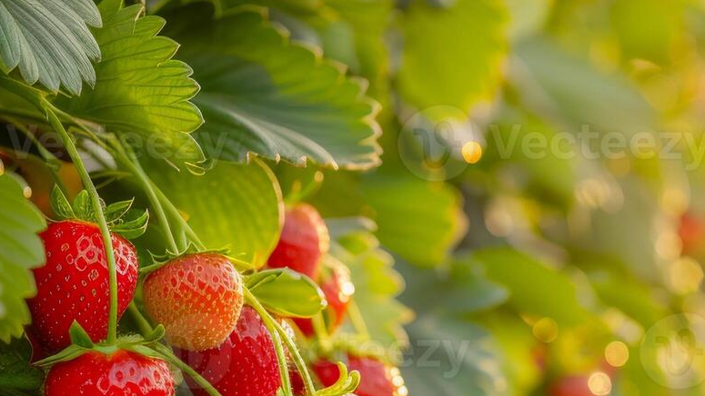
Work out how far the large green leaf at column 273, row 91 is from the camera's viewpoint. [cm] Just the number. 55.4
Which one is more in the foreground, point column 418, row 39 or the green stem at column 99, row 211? green stem at column 99, row 211
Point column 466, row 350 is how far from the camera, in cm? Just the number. 71.9
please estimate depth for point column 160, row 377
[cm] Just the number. 46.1
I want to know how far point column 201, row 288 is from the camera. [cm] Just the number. 45.7
